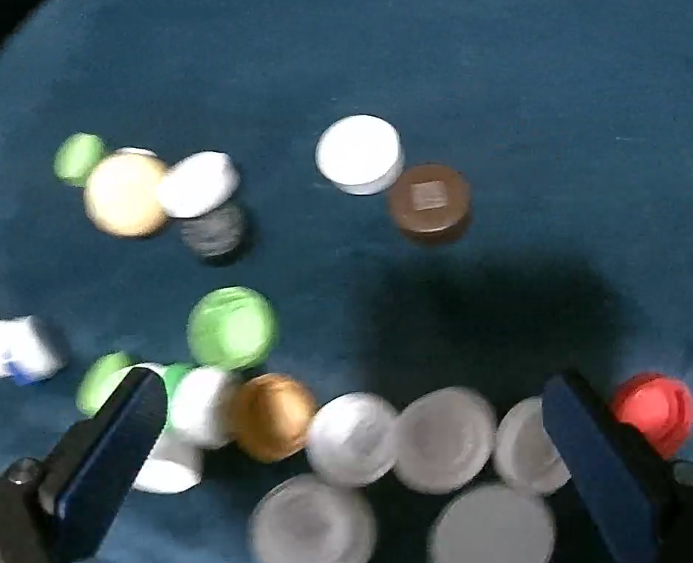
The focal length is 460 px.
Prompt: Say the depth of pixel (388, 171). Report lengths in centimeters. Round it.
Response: around 17 cm

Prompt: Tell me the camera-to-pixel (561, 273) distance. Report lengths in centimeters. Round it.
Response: around 16 cm

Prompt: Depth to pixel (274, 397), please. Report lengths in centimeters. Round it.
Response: around 16 cm

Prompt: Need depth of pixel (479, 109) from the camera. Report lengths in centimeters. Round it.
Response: around 18 cm

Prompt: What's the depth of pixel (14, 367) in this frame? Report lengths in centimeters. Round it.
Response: around 17 cm

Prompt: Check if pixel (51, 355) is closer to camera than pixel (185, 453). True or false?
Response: false

